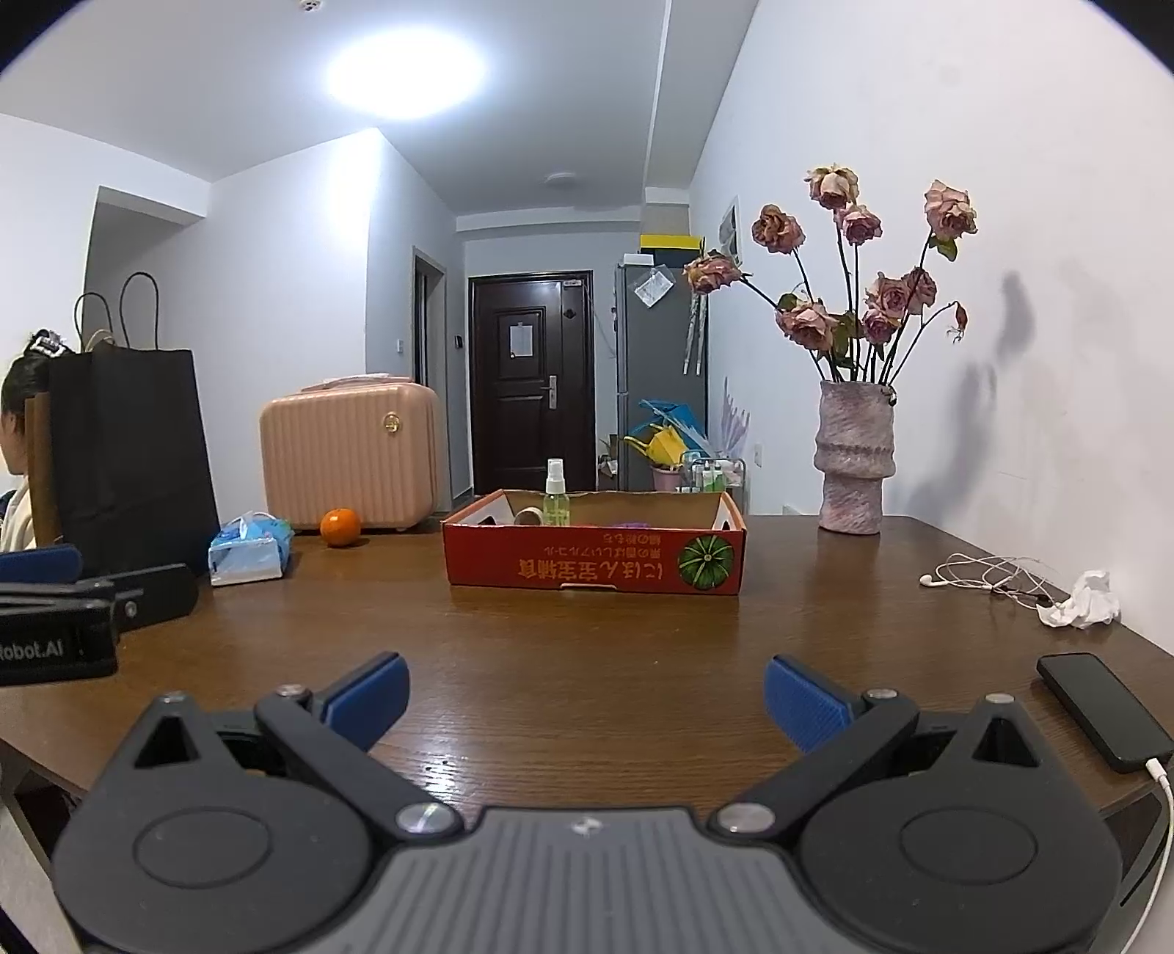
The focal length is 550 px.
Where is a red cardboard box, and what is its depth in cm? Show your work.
Pixel: (594, 561)
Edges: (442, 540), (745, 544)
Span in pixels = √((745 − 442)² + (544 − 540)²) = 303 px
Actual span ≈ 32.6 cm
Distance = focal length × actual span ÷ span in pixels = 550 × 32.6 ÷ 303 = 59.2 cm
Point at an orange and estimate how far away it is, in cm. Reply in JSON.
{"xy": [340, 526], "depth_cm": 75.6}
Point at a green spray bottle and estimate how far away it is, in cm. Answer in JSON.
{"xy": [555, 494], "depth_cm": 65.4}
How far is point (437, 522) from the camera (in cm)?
91.2
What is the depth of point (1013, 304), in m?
0.566
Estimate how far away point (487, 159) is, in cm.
321.8
